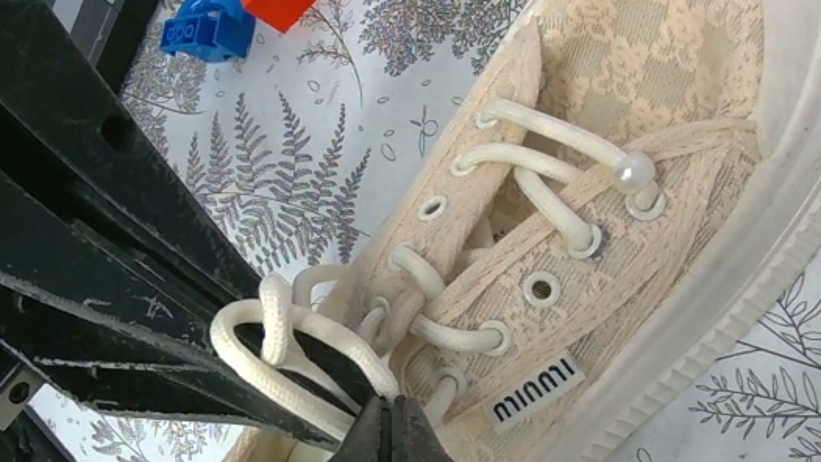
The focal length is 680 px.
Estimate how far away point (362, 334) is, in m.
0.171
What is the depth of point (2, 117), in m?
0.127
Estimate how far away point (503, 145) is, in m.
0.173
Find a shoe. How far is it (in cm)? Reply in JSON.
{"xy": [576, 259], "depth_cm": 16.0}
